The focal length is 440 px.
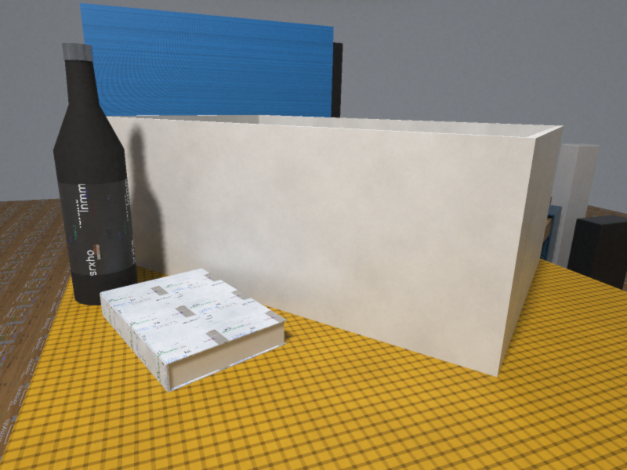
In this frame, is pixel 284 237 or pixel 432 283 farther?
pixel 284 237

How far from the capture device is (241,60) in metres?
1.37

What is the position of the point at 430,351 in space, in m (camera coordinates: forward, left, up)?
(0.440, -0.118, -0.118)

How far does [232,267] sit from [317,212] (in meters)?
0.15

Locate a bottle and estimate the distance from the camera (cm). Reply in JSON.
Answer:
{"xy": [92, 187], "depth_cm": 49.8}

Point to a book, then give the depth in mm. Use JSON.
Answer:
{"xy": [190, 326], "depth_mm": 433}

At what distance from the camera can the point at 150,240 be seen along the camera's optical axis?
638mm

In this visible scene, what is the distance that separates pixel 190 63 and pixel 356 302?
1113mm

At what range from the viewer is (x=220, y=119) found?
86.7 centimetres

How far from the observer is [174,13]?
1.27 metres

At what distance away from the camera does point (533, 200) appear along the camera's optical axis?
0.43 m

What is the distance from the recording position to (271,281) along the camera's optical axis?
1.744 ft

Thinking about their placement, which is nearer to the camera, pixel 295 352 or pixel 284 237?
pixel 295 352

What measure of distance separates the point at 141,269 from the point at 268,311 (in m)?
0.28

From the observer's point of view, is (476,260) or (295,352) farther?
(295,352)

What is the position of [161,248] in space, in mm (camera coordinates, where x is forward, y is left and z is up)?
(630, 220, -20)

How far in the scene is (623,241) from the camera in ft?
6.97

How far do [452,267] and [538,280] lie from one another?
0.32m

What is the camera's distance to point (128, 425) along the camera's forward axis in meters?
0.34
